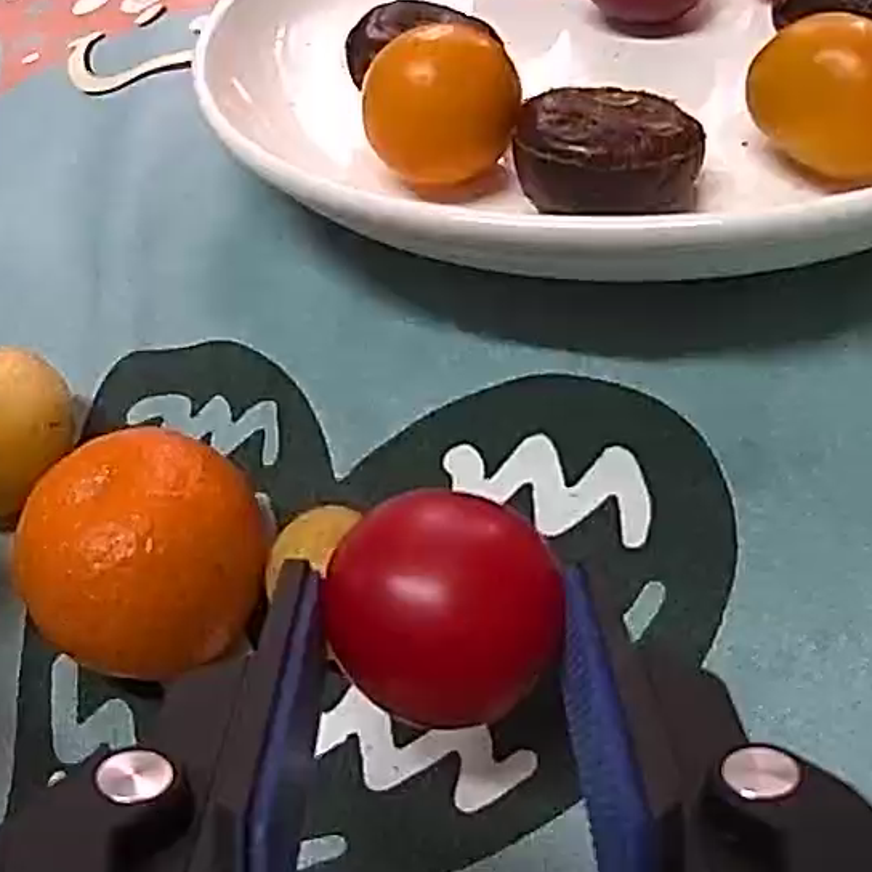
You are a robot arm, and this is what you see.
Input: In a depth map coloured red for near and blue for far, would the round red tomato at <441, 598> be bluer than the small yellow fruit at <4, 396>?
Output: no
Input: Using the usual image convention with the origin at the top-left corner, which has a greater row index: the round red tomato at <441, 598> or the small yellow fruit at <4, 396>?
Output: the round red tomato
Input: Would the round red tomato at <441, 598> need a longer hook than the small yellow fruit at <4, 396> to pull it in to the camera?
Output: no
